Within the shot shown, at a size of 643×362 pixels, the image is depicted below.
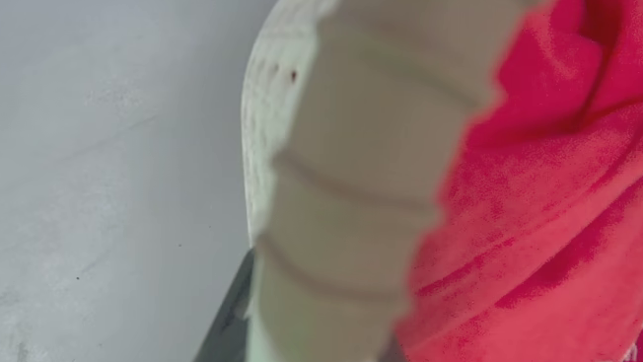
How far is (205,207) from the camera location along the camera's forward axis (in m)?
0.41

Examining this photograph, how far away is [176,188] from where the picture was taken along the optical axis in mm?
404

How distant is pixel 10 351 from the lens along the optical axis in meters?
0.38

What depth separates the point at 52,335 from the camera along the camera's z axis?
0.39m

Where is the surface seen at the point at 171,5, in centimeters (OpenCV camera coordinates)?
(-11.9, -13.9, 39.3)

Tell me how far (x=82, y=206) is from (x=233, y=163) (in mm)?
127

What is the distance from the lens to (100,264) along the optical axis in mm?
393

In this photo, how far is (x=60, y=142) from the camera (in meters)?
0.39

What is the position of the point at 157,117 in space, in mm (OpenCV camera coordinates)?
(-136, -52, 404)

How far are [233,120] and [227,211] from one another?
0.08 m

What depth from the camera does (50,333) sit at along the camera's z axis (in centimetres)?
38.9

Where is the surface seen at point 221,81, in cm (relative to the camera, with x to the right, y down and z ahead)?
(-8.4, -8.3, 41.3)

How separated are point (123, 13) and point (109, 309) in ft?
0.79

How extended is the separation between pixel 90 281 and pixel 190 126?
0.15 metres

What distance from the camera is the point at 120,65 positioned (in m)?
0.39

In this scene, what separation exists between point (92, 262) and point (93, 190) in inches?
2.35

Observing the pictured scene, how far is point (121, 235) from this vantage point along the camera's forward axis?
15.58 inches

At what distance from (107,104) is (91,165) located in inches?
2.02
